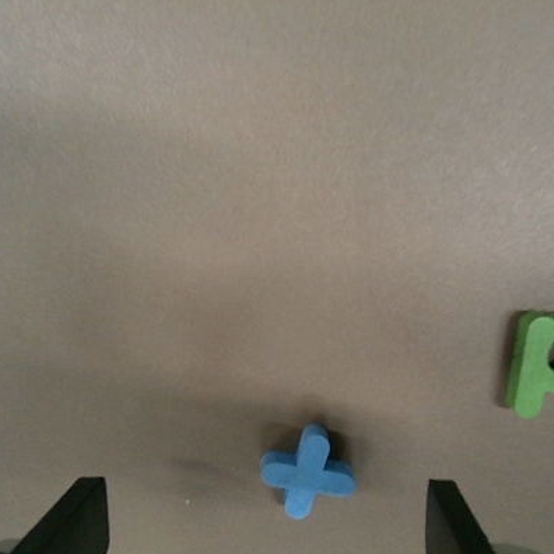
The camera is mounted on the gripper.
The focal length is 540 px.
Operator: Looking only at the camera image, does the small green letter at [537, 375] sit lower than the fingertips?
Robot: No.
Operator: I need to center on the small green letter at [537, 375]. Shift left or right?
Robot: I'm going with right.
